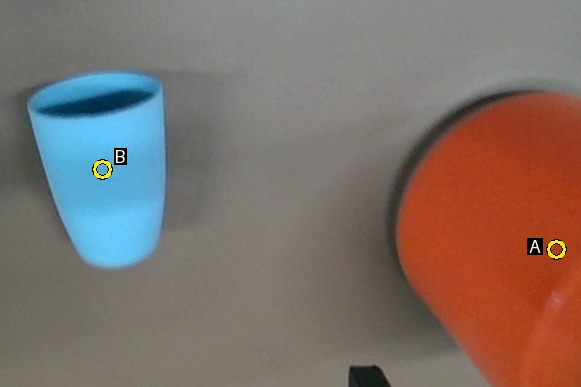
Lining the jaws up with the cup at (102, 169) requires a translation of 4.6 cm to the left and 3.1 cm up.
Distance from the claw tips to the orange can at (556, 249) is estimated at 22.1 cm.
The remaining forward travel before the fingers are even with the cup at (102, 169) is 18.0 cm.
